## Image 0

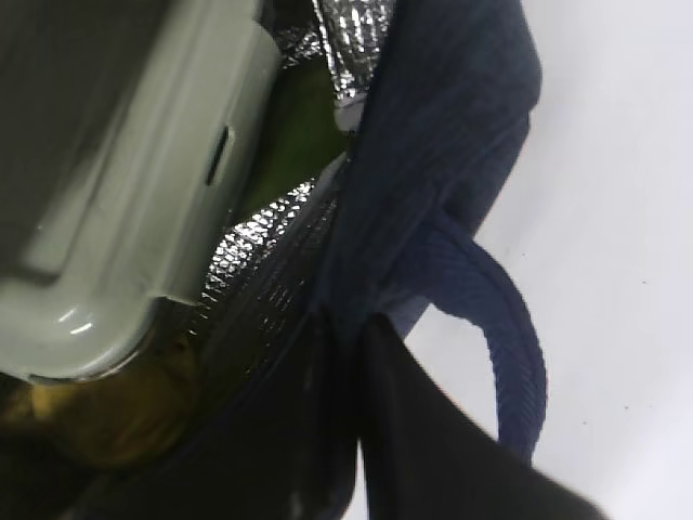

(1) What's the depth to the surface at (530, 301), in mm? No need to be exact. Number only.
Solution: 280
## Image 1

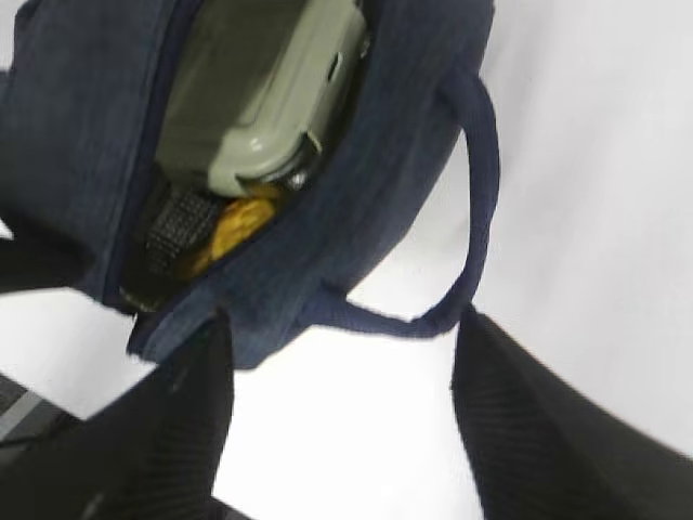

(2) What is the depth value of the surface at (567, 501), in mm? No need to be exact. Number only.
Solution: 67
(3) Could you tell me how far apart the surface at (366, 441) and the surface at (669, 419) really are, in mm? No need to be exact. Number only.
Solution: 208
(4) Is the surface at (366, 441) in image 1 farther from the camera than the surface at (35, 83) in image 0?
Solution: Yes
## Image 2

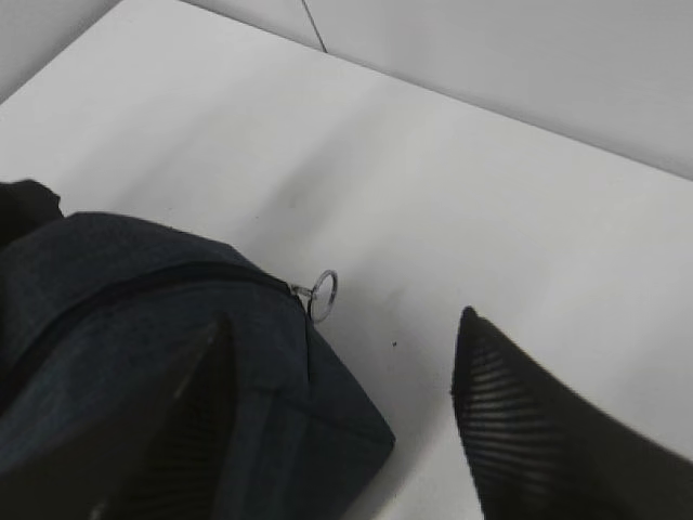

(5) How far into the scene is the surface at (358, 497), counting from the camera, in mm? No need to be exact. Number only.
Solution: 280
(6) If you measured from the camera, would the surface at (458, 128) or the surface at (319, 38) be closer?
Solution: surface at (458, 128)
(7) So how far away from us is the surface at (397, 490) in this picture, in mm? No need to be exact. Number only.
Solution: 277
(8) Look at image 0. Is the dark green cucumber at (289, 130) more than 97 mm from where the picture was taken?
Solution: Yes
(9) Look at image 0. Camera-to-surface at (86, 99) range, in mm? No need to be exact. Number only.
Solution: 183
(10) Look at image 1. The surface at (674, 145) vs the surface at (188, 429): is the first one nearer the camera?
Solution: No
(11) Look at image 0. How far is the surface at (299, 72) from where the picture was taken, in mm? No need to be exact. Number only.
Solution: 238
